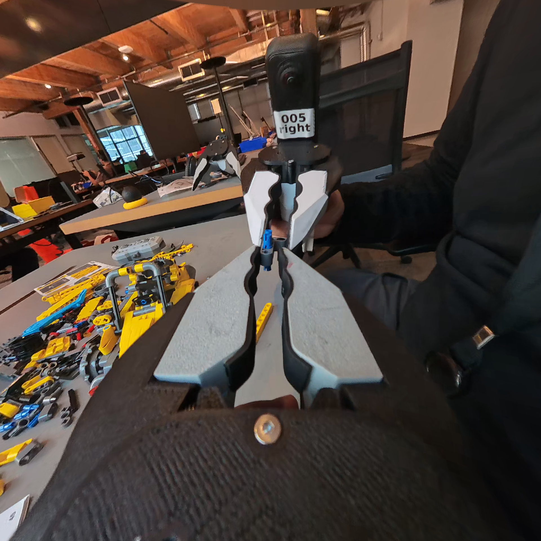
the blue pin @ (266, 235) depth (from camera): 140 millimetres
closest to lens, the yellow beam @ (263, 321) or the surface at (154, 363): the surface at (154, 363)
the surface at (41, 255) distance to camera: 2803 millimetres
depth separation the surface at (517, 487) to the surface at (136, 28): 4429 millimetres
nearer item, the surface at (338, 235) vs the surface at (134, 533): the surface at (134, 533)
depth at the surface at (149, 174): 2986 millimetres
